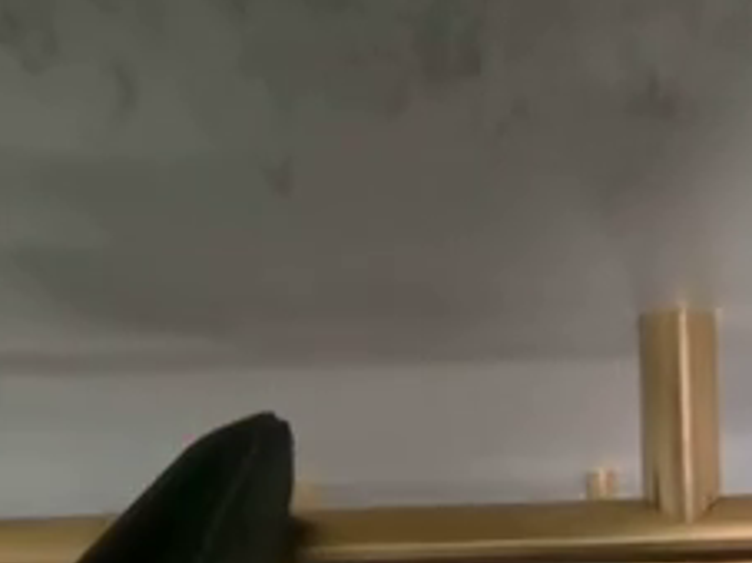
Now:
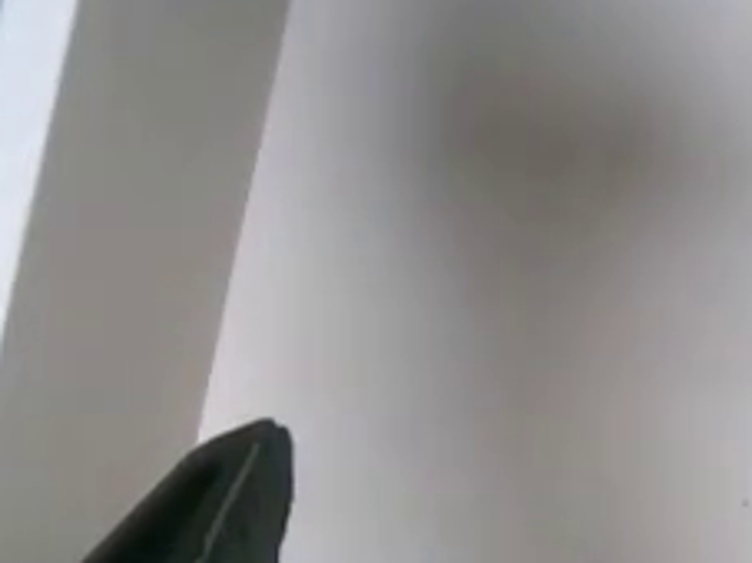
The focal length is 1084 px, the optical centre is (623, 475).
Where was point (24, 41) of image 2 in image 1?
out of view
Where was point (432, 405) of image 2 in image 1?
out of view
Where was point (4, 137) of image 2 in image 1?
out of view
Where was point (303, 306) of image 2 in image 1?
out of view
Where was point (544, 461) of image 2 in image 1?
out of view
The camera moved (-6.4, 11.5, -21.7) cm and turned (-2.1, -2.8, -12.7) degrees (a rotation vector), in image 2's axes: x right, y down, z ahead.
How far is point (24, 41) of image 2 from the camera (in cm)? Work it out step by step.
In image 1: out of view, so can't triangulate
Estimated depth ≈ 27.4 cm
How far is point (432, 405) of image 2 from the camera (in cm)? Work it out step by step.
In image 1: out of view, so can't triangulate
Estimated depth ≈ 40.1 cm
